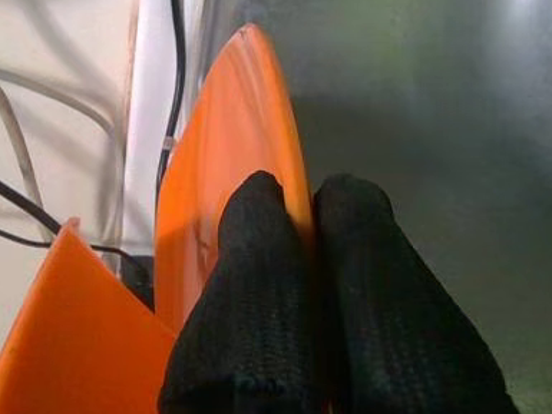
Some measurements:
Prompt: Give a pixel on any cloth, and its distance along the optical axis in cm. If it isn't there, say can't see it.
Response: can't see it

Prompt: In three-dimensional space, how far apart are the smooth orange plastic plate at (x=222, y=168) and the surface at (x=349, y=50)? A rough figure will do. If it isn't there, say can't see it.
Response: ~15 centimetres.

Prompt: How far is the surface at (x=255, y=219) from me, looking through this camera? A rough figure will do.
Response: ~8 centimetres.

